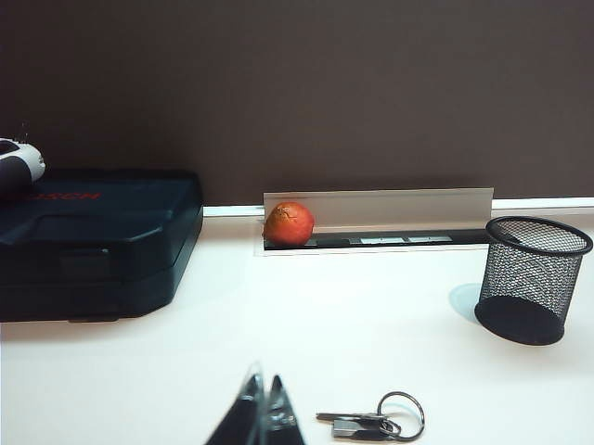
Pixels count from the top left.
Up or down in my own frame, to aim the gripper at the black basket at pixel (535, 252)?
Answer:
Down.
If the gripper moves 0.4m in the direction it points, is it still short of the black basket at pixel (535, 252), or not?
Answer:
Nope.
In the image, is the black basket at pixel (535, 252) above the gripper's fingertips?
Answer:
Yep.
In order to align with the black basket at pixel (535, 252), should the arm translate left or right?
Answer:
right
